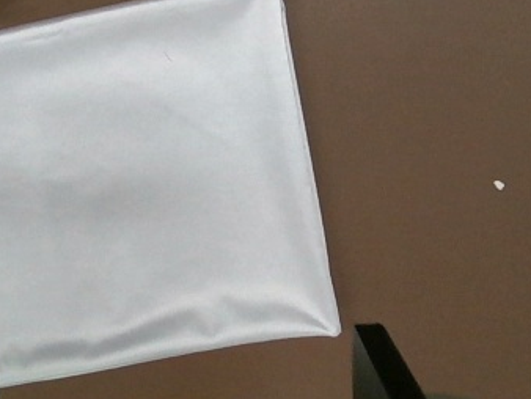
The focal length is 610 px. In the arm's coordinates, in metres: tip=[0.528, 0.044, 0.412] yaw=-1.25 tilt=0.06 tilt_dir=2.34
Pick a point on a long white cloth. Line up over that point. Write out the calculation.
Long white cloth: pixel (84, 186)
Going straight down, the gripper lands at: (224, 115)
Gap right in the image ≈ -0.135 m
Gap up in the image ≈ -0.068 m
Image right, in the arm's axes = (cos(yaw), sin(yaw)) = (cos(-1.25), sin(-1.25)) = (0.315, -0.949)
Image up, in the arm's axes = (-sin(yaw), cos(yaw)) = (0.949, 0.315)
Move = gap right · image right + gap up · image up = -0.135 · (0.315, -0.949) + (-0.068) · (0.949, 0.315) = (-0.107, 0.107) m
Target = tip + move = (0.528, 0.044) + (-0.107, 0.107) = (0.421, 0.151) m
Distance to move = √((-0.107)² + 0.107²) = 0.151 m
Lined up before the move (within 0.02 m)? 0.151 ≥ 0.02, so no
